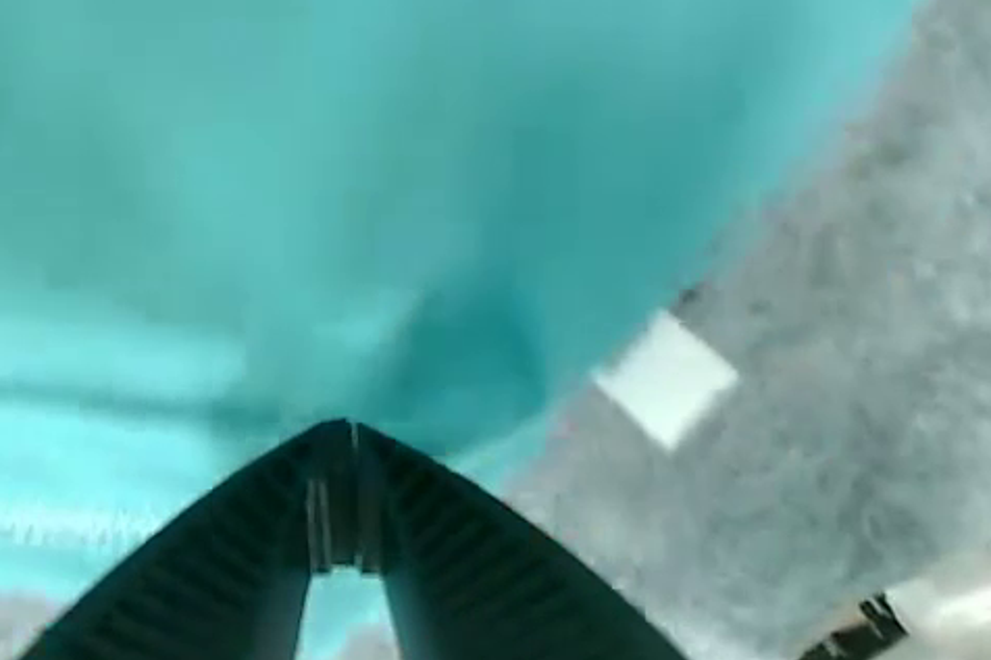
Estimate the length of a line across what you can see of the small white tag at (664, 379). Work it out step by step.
Physical size ~ 1.8 cm
Opposite edges: (630, 416), (703, 339)
Size in the image = sqrt((703 - 630)**2 + (416 - 339)**2) = 106 px
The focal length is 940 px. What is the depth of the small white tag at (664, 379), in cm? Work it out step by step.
Depth = focal length * physical size / size in the image = 940 * 1.8 / 106 = 16.0 cm
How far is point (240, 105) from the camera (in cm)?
10.9
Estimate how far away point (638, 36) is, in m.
0.116
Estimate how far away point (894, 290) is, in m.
0.156
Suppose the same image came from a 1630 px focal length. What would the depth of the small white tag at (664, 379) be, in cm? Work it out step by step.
Depth = focal length * physical size / size in the image = 1630 * 1.8 / 106 = 27.7 cm
